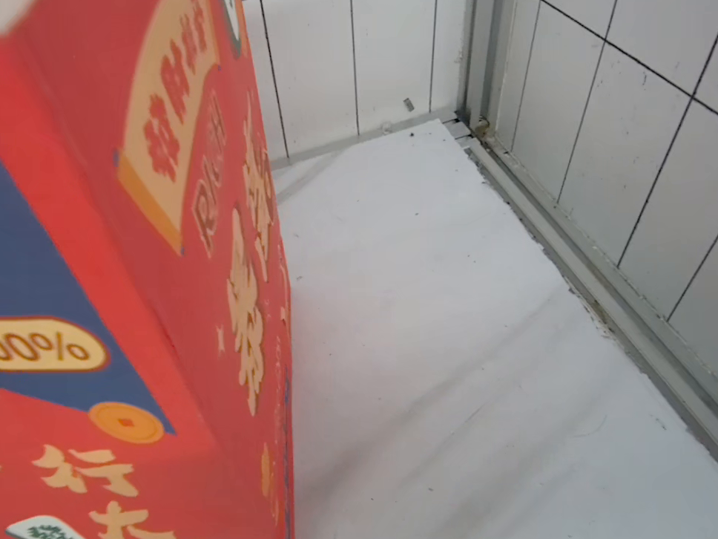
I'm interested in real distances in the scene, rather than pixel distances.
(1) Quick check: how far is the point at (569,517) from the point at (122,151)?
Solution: 27.4 cm
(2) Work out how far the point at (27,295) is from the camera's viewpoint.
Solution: 8.5 cm
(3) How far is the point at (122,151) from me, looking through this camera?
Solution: 8.7 cm
